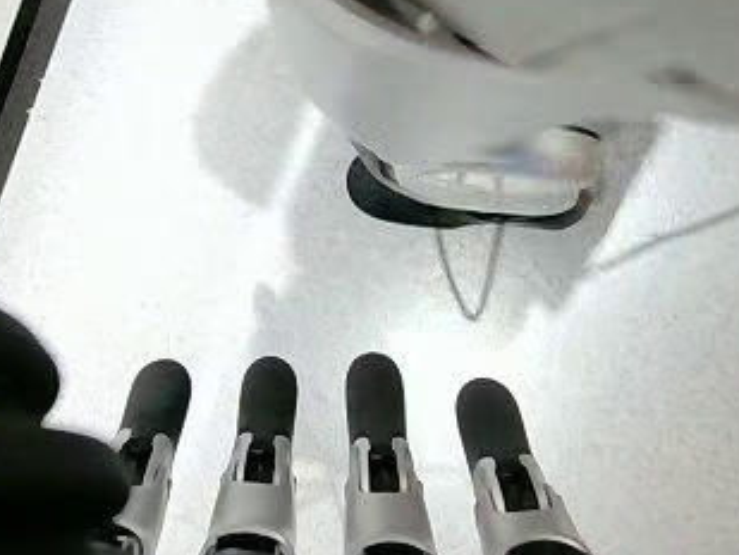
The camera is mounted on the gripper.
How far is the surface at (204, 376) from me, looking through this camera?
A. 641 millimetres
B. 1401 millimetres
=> A.
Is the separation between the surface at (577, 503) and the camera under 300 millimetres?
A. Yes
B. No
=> B.
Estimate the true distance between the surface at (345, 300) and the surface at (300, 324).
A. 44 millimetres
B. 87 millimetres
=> A.
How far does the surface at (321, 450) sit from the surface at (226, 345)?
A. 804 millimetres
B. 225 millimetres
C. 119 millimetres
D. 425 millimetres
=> C.
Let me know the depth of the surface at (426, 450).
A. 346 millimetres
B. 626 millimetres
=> B.
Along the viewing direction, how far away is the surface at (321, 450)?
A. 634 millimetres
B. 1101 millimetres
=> A.
